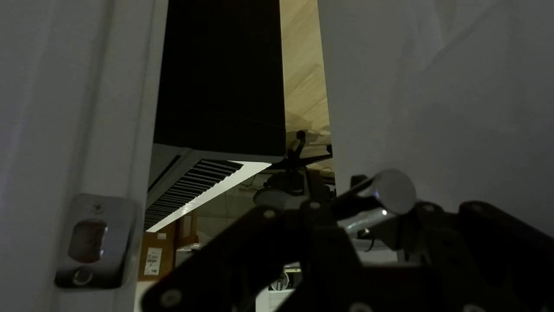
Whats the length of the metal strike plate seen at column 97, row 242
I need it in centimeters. About 5.6 cm, I think.
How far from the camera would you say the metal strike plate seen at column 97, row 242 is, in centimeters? The camera is 19.9 cm from the metal strike plate seen at column 97, row 242.
